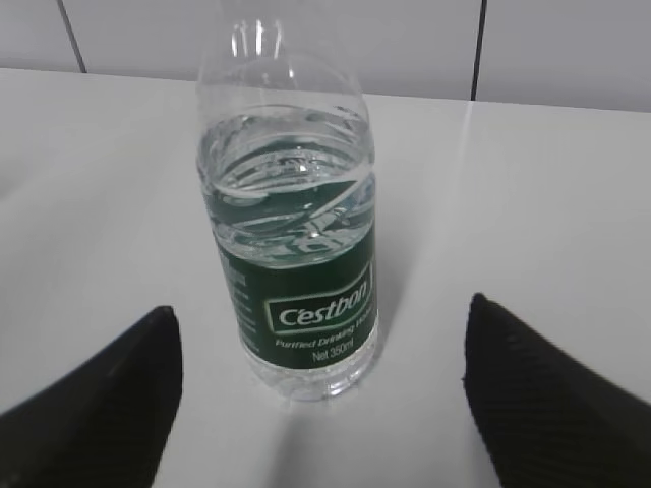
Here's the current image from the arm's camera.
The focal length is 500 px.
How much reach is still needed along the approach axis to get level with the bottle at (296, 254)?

1.7 inches

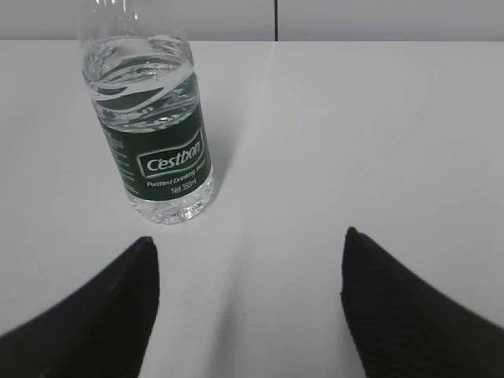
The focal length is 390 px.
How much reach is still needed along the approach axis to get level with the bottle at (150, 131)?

4.1 inches

